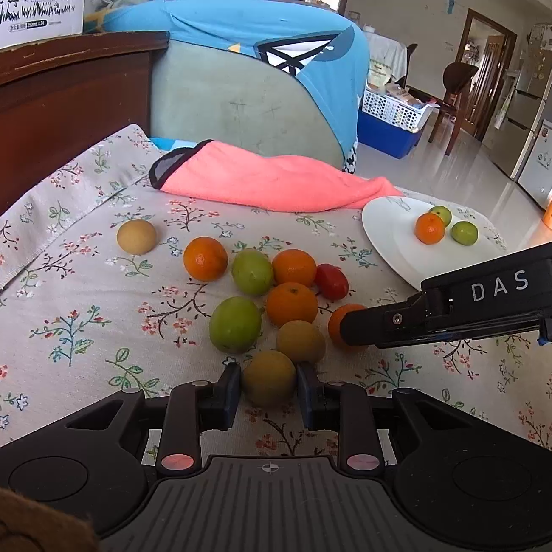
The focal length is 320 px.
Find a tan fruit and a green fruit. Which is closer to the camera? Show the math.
Tan fruit: at (300, 340), depth ≈ 16.5 cm
Green fruit: at (250, 269), depth ≈ 20.6 cm
Comparison: 16.5 < 20.6
Closer: tan fruit
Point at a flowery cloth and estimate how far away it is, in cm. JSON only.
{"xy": [40, 325], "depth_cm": 16.9}
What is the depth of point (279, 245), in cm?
26.5
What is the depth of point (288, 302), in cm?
19.0
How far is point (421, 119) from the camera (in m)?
1.397
